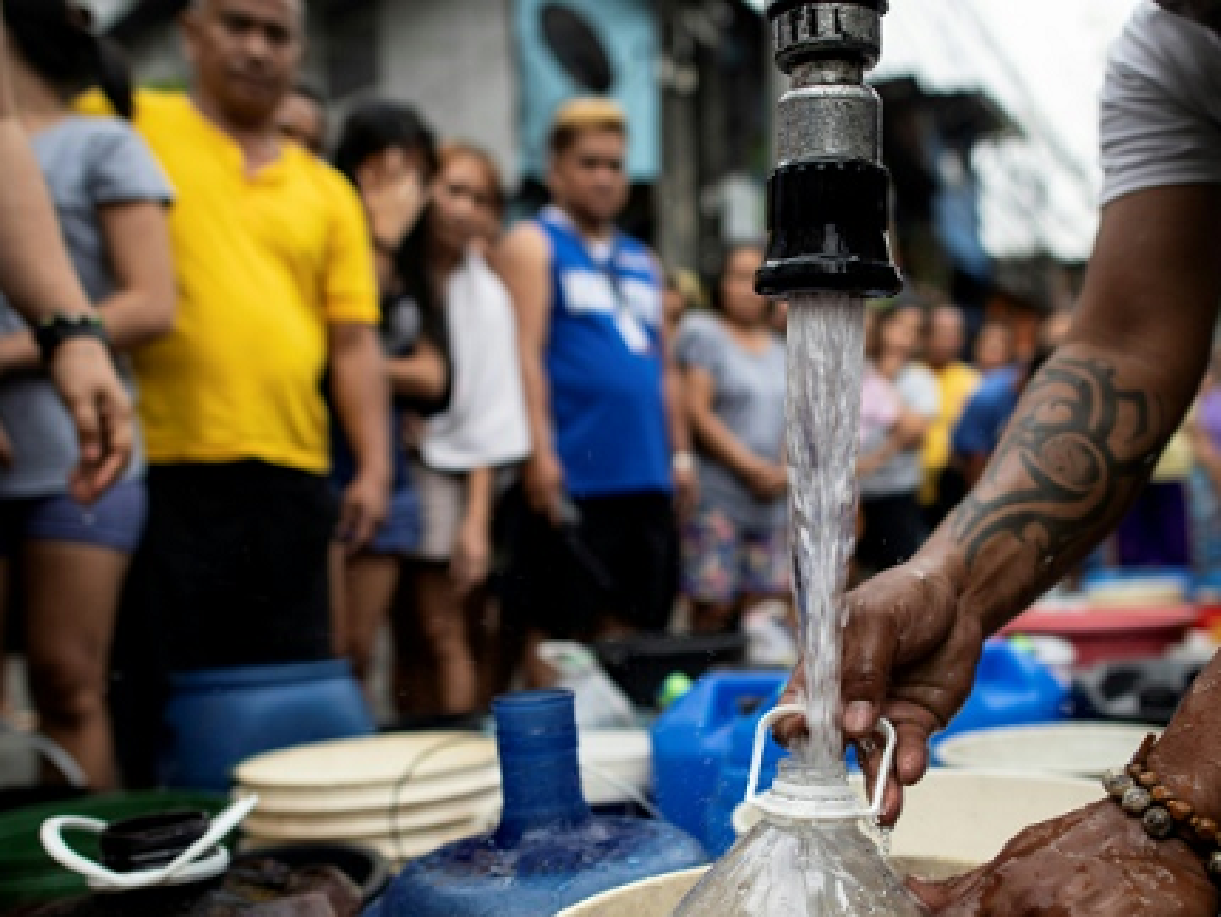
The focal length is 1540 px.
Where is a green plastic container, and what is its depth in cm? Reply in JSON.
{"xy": [32, 861], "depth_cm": 122.0}
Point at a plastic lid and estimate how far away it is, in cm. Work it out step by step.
Location: (151, 838)
Endpoints: (100, 853), (208, 821)
Apparent size = sqrt((208 - 100)**2 + (853 - 821)**2) = 113 px
Physical size ~ 7.0 cm
Depth = focal length * physical size / apparent size = 1540 * 7.0 / 113 = 95.4 cm
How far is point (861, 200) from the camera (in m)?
0.769
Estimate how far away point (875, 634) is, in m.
0.957
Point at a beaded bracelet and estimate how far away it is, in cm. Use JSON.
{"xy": [1179, 821], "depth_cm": 74.9}
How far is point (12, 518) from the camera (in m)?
1.643
